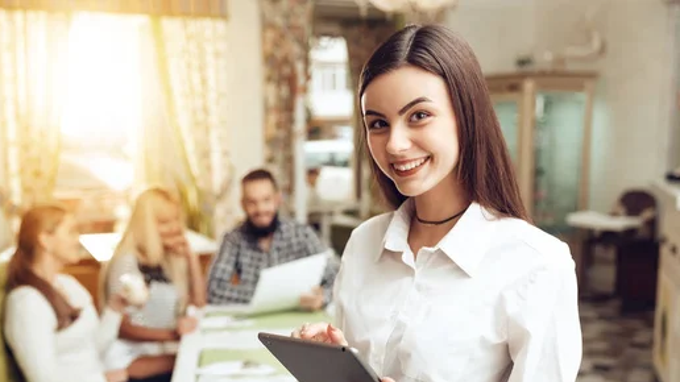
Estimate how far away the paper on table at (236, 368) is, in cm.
237.3
